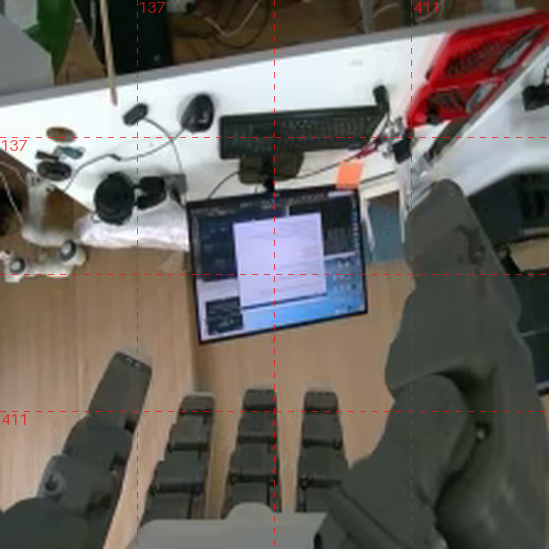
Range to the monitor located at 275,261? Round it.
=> 103 centimetres
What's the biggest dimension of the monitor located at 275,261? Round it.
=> 53 centimetres
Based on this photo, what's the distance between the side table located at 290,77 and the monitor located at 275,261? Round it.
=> 43 centimetres
